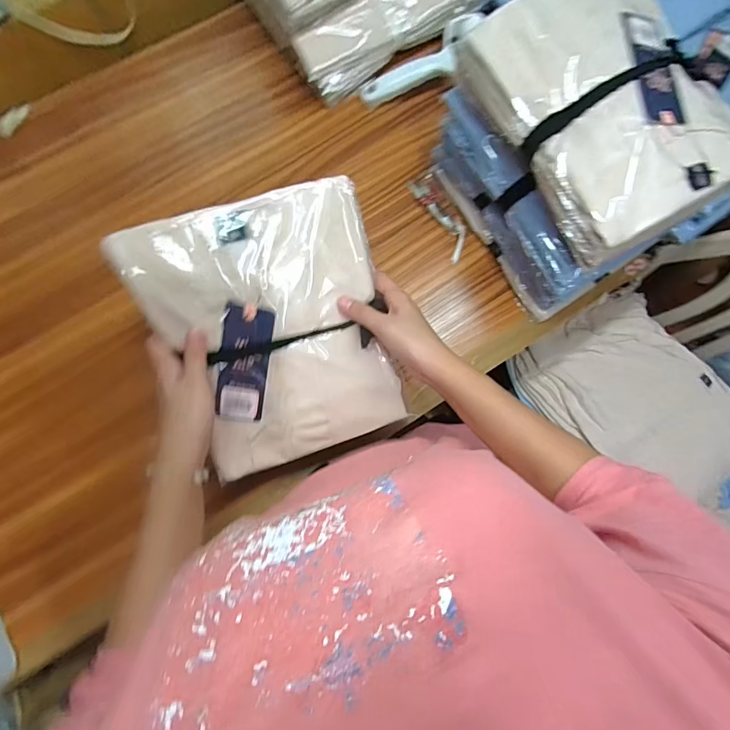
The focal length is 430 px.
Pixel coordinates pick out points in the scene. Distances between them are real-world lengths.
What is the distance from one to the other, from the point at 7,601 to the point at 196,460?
0.35 m

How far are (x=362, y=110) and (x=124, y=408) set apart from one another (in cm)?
50.5

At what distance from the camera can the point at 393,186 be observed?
60.3 cm

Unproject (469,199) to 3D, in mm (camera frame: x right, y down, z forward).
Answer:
(140, -213, 564)

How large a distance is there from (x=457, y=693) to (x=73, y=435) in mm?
555

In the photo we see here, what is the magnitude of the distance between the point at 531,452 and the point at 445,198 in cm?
38.0

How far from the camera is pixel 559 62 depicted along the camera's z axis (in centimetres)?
40.8

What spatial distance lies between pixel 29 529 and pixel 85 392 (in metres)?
0.17

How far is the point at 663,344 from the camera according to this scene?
79.6 centimetres

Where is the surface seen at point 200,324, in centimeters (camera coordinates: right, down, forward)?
(-14.7, -3.4, 40.3)

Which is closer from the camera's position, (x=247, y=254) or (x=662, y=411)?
(x=247, y=254)

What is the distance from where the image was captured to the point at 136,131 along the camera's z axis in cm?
62.2

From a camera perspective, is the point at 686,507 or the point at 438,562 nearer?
the point at 438,562

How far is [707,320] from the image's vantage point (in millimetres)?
828

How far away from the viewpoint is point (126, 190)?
61.0 cm

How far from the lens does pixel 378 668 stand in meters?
0.18

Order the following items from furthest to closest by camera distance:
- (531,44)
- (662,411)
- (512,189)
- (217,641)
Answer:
1. (662,411)
2. (512,189)
3. (531,44)
4. (217,641)

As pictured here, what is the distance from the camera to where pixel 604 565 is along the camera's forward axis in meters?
0.19

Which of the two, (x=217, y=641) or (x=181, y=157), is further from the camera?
(x=181, y=157)

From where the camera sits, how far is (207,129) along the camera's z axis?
626 mm

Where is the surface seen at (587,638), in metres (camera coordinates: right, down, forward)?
(0.091, 0.113, 0.161)

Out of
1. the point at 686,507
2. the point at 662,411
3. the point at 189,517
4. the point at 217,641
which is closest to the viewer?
the point at 217,641

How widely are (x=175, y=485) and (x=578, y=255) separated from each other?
0.43 meters
